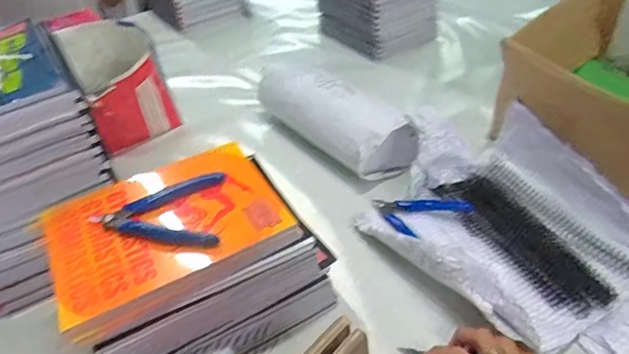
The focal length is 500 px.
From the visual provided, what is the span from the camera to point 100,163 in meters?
0.52

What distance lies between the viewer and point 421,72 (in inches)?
34.51

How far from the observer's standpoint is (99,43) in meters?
0.78

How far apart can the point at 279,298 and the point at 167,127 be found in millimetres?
408

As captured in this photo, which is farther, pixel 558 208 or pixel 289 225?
pixel 558 208

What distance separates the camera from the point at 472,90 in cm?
84.3

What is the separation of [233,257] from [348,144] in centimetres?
27.7

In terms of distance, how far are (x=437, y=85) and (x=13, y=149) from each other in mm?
647

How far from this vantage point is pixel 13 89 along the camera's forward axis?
46.8cm

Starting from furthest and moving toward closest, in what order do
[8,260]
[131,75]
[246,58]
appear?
[246,58]
[131,75]
[8,260]

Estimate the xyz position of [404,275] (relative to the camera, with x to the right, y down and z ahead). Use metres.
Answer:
(0.099, 0.108, 0.546)

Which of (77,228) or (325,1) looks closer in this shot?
(77,228)

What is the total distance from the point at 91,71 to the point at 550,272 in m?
0.72

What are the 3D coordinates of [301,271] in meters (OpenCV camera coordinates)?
(-0.013, 0.090, 0.476)

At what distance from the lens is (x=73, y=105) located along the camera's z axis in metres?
0.48

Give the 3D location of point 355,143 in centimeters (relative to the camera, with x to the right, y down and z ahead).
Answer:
(5.4, -4.4, 64.5)

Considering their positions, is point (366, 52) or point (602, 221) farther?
point (366, 52)

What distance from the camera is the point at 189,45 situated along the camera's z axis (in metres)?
1.03

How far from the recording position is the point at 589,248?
0.55 metres

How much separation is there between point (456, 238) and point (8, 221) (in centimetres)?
47.4

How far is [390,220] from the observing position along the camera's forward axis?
1.998ft

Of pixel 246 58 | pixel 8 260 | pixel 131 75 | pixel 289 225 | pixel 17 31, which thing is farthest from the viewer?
pixel 246 58

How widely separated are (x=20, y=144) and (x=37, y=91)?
0.170 feet
